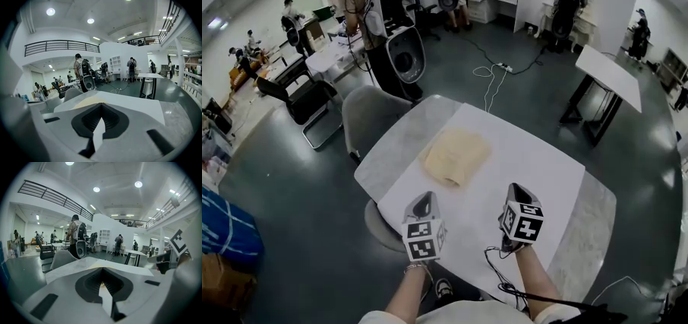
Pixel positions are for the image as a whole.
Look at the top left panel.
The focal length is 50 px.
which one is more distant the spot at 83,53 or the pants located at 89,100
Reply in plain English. Given the spot at 83,53 and the pants located at 89,100, the farther one from the lens is the spot at 83,53.
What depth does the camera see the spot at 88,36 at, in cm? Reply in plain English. Relative to the camera, the spot at 88,36 sits at a depth of 394.1 cm.
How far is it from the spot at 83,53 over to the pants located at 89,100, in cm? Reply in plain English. The pants located at 89,100 lies at a distance from the spot at 83,53 of about 400.8 cm.
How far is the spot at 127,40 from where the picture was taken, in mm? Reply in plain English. In camera coordinates, the spot at 127,40 has a depth of 5630 mm.
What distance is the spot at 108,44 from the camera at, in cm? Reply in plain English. From the viewpoint of this photo, the spot at 108,44 is 370.7 cm away.
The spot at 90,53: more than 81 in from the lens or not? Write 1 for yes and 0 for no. 1
